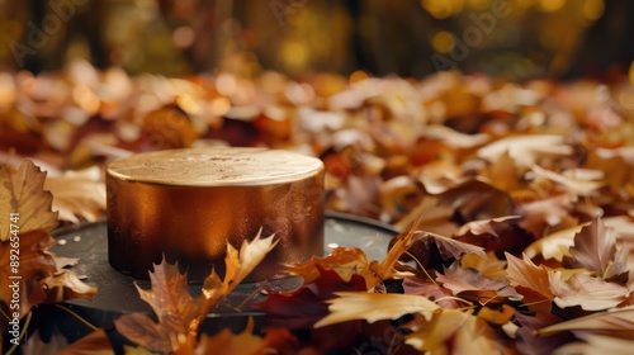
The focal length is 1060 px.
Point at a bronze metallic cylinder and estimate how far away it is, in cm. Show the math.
Position in the image: (212, 207)
Edge pixels: (108, 214), (321, 202)
Size in pixels = sqrt((321 - 108)**2 + (214 - 202)**2) = 213 px
Physical size ~ 15.0 cm
Depth = focal length * physical size / size in pixels = 1060 * 15.0 / 213 = 74.6 cm
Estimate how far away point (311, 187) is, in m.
0.774
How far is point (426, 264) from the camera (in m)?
0.749
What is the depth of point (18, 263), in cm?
69.3
